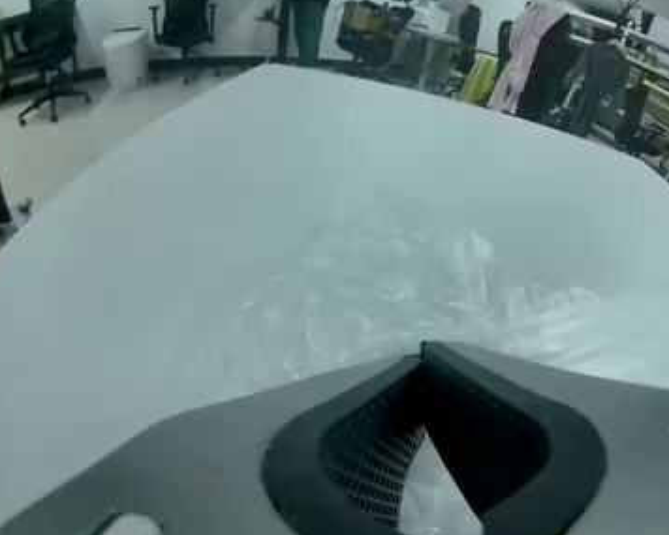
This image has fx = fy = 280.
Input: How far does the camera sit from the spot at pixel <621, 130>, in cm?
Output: I'd say 187.6 centimetres.
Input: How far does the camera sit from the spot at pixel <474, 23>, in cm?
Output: I'd say 214.2 centimetres.
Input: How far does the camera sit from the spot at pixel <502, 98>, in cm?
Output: I'd say 114.7 centimetres.
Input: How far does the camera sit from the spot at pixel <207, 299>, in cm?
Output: I'd say 13.9 centimetres.
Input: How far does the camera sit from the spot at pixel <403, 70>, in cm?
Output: I'd say 318.8 centimetres.
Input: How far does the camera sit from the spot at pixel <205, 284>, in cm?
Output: I'd say 14.4 centimetres.
